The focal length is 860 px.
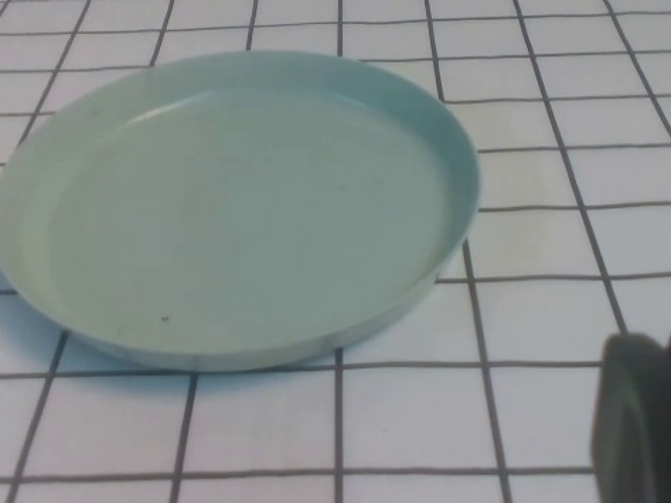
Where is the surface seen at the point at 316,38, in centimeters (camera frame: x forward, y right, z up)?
(47.7, -1.1, 11.8)

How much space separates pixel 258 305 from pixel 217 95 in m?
0.137

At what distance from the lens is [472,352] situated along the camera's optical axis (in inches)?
11.57

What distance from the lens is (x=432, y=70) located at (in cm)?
44.4

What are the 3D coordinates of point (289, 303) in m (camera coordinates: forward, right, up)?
(0.311, -0.017, -0.019)

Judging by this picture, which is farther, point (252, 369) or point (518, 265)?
point (518, 265)

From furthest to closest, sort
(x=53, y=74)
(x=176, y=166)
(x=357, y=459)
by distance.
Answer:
(x=53, y=74) → (x=176, y=166) → (x=357, y=459)

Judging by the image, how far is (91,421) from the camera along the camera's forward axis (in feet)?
0.923

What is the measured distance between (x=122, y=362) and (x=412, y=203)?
129 mm

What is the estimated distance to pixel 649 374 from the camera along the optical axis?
0.333 ft

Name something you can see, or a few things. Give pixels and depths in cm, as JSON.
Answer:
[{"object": "blue-green plate", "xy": [237, 201], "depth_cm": 35.6}]

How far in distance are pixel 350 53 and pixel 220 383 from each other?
234 mm

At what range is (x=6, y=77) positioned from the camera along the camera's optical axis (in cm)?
46.4

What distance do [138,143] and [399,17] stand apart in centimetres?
18.4

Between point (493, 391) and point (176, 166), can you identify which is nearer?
point (493, 391)

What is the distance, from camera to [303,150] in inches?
14.90

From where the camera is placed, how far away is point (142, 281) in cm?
32.4

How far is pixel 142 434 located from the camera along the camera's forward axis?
0.906 feet
